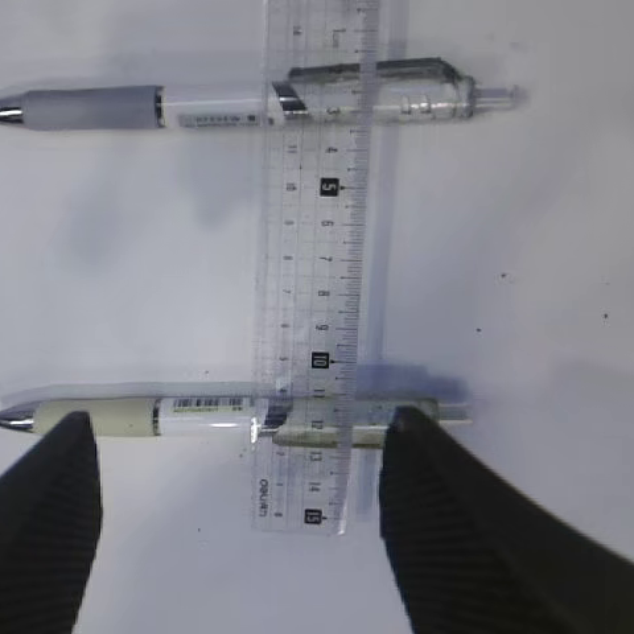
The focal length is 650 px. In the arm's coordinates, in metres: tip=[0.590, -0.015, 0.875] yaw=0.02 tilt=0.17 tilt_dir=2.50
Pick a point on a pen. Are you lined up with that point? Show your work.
Pen: at (427, 89)
Spot straight below the gripper: (265, 296)
Offset right in the picture ≈ 0.042 m
Offset up in the picture ≈ 0.059 m
Picture right, in the arm's axes = (cos(yaw), sin(yaw)) = (cos(0.02), sin(0.02)) = (1.000, 0.020)
Picture up, in the arm's axes = (-sin(yaw), cos(yaw)) = (-0.020, 1.000)
Move = offset right × picture right + offset up × picture up = 0.042 × (1.000, 0.020) + 0.059 × (-0.020, 1.000) = (0.041, 0.060) m
Target = tip + move = (0.590, -0.015) + (0.041, 0.060) = (0.631, 0.045) m
Length of the move = √(0.041² + 0.060²) = 0.073 m
Lined up (within 0.02 m)? 0.073 ≥ 0.02, so no
